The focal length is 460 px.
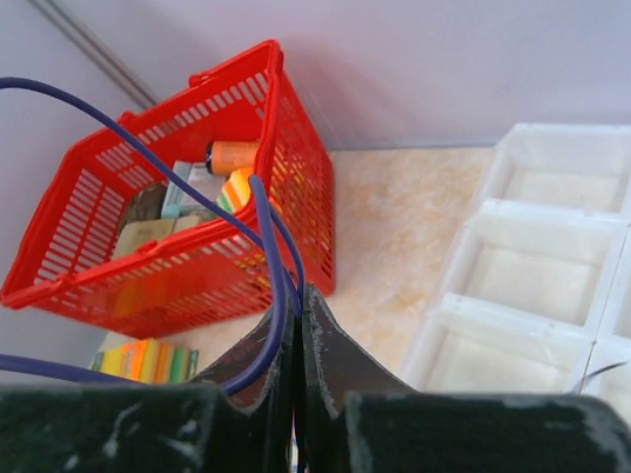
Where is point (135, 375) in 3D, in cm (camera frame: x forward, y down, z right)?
(66.8, 20.3, -26.3)

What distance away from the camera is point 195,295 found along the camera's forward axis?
63.6cm

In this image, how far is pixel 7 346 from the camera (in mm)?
785

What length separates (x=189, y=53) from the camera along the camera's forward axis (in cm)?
77.3

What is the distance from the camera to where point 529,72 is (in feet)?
1.79

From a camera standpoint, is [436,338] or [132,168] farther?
[132,168]

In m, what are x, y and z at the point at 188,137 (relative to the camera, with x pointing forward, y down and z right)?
(0.764, -0.165, -0.212)

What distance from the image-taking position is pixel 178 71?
831 millimetres

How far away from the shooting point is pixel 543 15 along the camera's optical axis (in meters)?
0.48

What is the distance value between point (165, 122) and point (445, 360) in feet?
1.83

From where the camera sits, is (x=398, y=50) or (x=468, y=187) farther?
(x=468, y=187)

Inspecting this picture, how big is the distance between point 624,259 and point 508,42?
0.891 feet

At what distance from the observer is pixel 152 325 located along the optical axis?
2.400 ft

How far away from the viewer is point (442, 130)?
0.69m

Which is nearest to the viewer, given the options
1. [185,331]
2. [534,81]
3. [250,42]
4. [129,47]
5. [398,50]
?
[534,81]

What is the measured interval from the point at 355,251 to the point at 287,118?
8.46 inches

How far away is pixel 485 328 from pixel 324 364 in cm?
42.6
